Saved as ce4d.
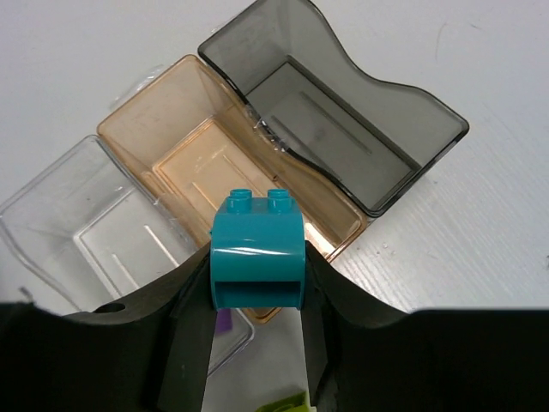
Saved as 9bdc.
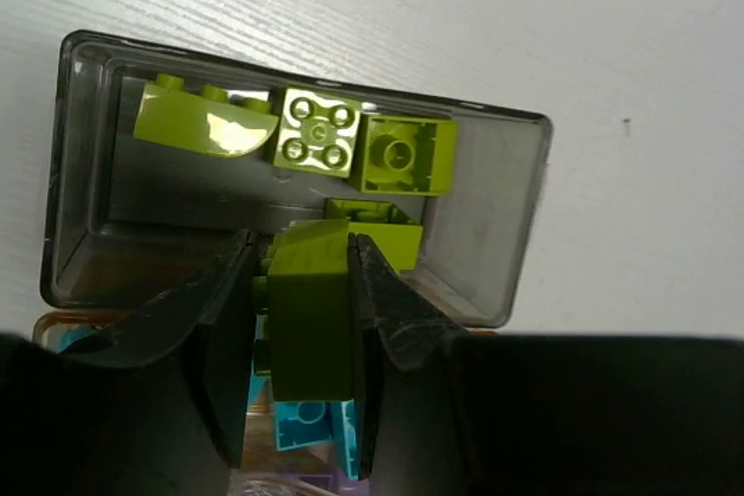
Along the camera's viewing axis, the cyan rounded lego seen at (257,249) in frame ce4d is 5 in out.
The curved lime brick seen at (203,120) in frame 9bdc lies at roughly 7 in from the camera.
